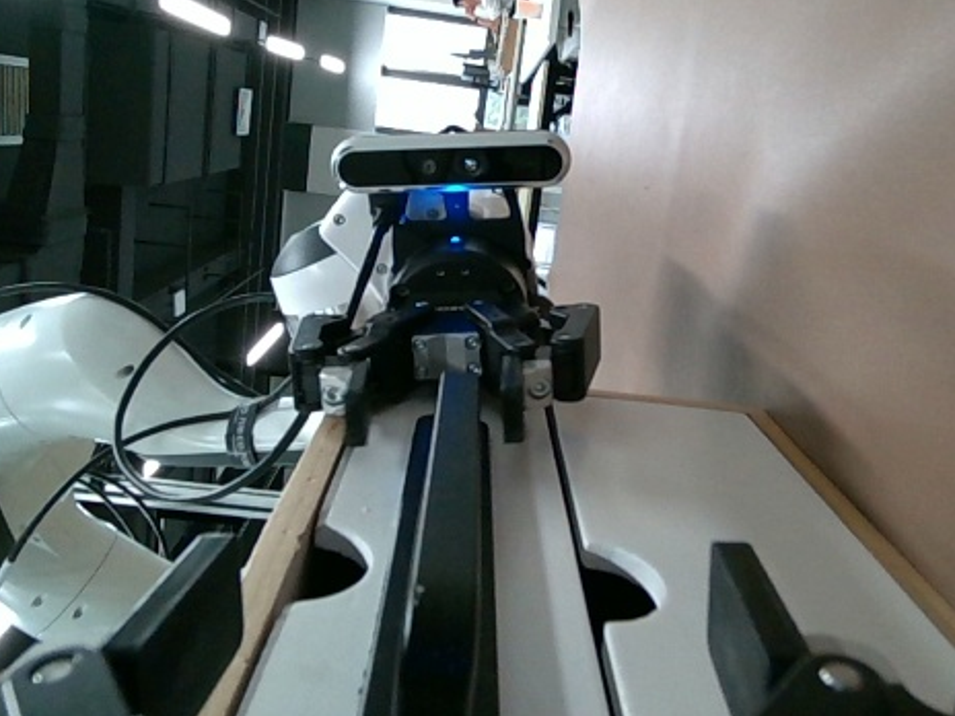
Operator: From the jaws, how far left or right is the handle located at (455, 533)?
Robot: left 0.6 cm
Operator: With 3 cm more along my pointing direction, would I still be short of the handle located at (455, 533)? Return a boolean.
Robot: false
